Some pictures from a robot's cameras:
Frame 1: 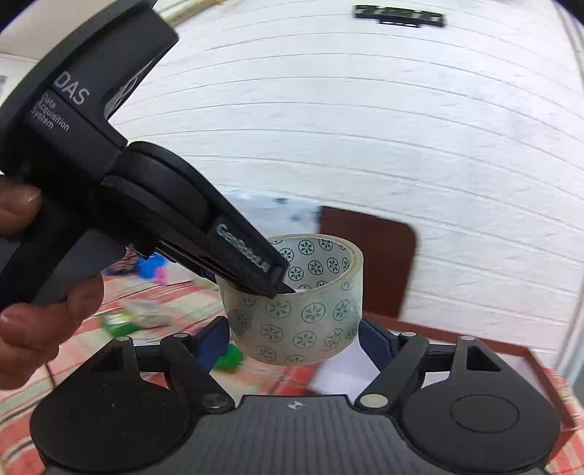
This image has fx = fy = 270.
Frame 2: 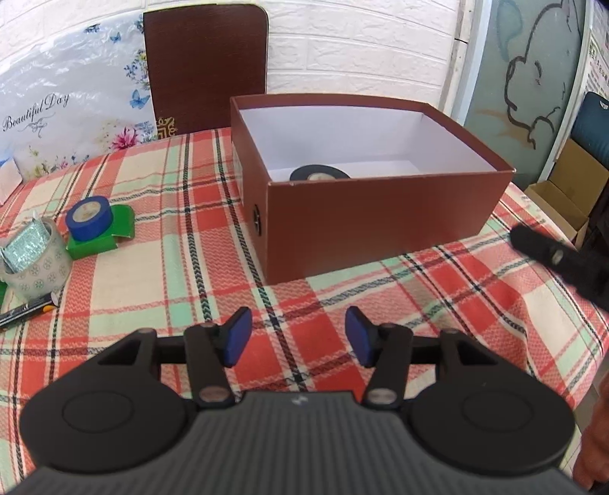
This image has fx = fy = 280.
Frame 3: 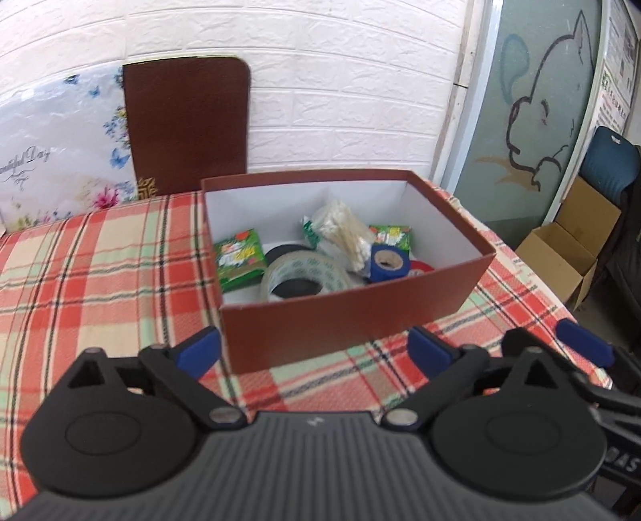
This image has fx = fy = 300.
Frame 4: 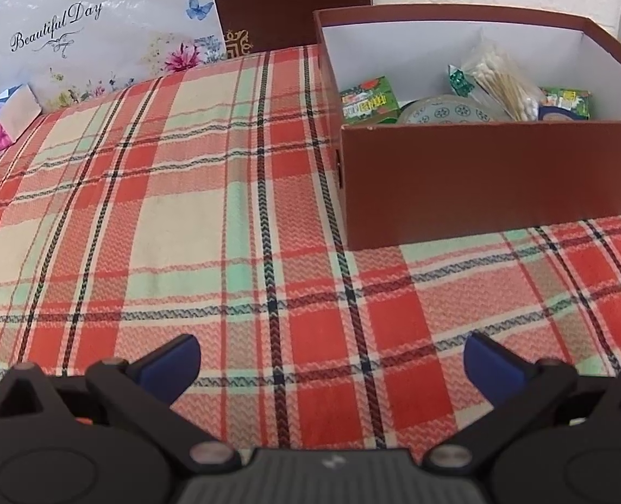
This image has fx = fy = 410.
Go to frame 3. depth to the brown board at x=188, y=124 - 0.423 m
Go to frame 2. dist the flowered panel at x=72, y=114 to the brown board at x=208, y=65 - 0.260 m
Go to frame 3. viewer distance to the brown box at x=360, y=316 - 0.247 m
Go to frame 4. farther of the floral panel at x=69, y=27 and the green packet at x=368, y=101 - the floral panel
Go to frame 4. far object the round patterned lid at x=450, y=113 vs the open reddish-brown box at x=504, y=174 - the round patterned lid
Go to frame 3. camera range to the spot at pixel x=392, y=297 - 0.243 m
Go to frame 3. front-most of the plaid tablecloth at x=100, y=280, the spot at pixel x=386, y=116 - the plaid tablecloth at x=100, y=280
